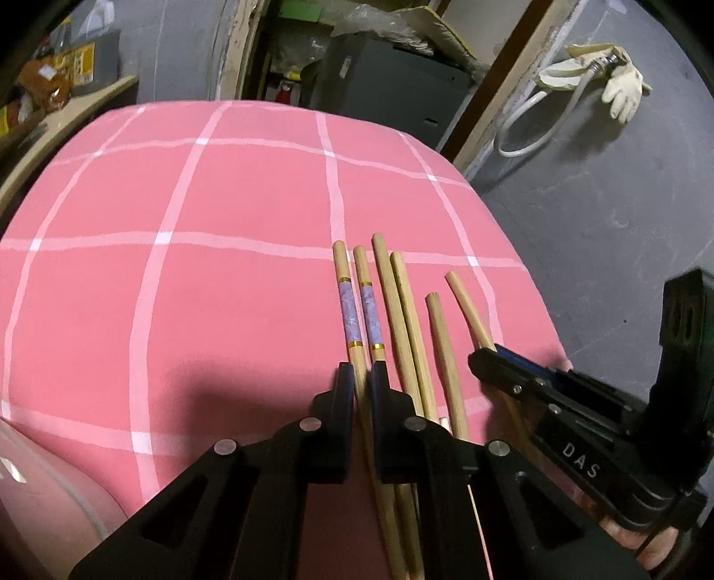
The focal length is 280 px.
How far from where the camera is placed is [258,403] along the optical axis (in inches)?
4.12

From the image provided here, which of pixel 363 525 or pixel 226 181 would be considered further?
pixel 226 181

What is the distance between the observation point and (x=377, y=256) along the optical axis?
0.170m

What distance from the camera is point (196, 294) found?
115mm

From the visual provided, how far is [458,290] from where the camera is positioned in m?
0.179

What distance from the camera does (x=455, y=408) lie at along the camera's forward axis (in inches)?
5.18

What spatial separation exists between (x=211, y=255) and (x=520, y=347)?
21.6 centimetres

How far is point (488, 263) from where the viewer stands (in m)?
0.212

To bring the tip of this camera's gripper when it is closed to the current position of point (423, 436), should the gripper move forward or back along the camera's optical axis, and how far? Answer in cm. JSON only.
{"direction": "back", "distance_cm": 5.7}

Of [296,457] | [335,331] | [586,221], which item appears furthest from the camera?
[586,221]

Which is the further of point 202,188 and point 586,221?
point 586,221

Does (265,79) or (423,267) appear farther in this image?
(265,79)

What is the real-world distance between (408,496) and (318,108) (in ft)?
4.618

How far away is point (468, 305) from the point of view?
174 millimetres

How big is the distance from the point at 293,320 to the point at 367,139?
0.221m

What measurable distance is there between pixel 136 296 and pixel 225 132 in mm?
160

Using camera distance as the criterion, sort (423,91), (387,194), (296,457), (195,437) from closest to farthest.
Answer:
(296,457)
(195,437)
(387,194)
(423,91)

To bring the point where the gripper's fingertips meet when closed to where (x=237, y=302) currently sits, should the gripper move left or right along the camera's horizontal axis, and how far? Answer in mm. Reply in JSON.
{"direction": "left", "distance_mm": 58}

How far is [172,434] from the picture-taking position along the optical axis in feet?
0.273

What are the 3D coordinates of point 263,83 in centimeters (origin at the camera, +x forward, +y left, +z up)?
(111.5, 54.0, 123.5)

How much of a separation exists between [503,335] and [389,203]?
0.435ft

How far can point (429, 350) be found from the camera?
150 mm

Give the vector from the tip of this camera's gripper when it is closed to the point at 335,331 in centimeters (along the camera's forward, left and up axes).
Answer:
(0.6, 1.1, 2.0)

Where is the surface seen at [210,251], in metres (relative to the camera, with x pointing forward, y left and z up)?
(0.128, 0.079, 0.026)

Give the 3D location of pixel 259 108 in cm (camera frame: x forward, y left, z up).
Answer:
(22.1, 10.5, 20.3)

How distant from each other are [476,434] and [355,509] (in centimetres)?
7.9

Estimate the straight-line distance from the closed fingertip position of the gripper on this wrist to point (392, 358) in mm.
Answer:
21
